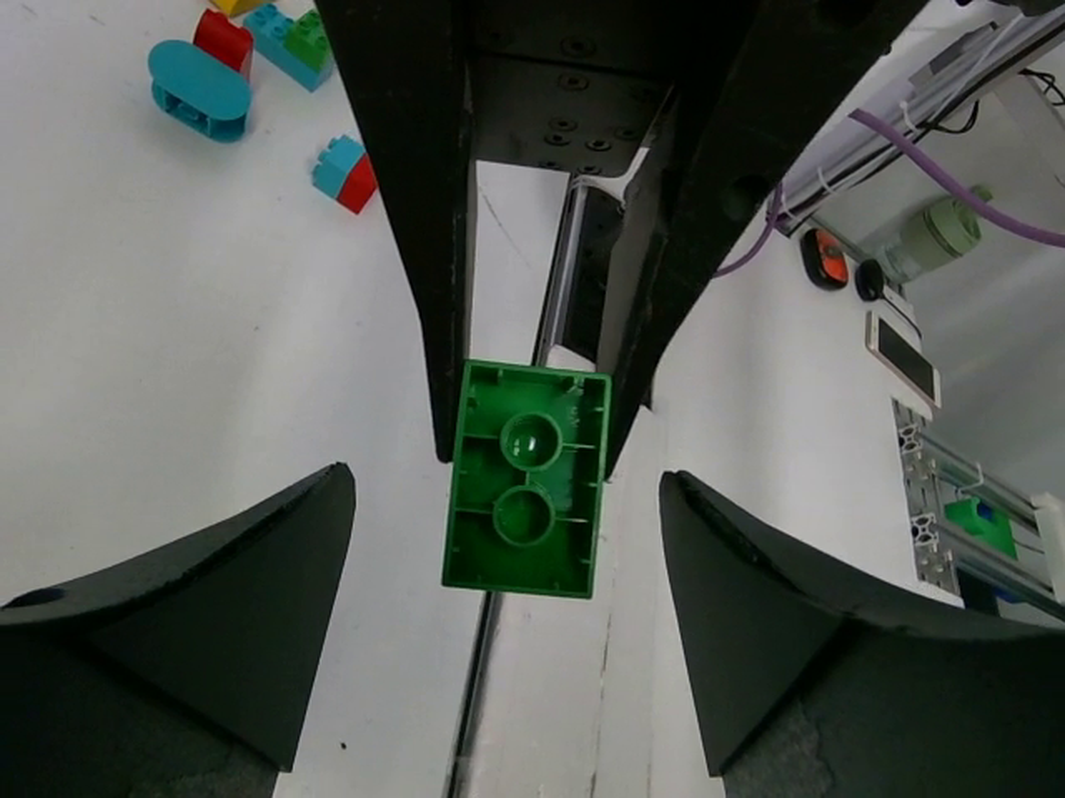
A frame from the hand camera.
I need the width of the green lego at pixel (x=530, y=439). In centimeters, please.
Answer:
3.2 centimeters
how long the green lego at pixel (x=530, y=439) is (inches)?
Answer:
1.9 inches
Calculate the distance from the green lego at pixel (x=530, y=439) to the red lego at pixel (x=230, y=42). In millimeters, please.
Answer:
419 millimeters
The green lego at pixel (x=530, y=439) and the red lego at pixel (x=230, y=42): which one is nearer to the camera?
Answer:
The green lego
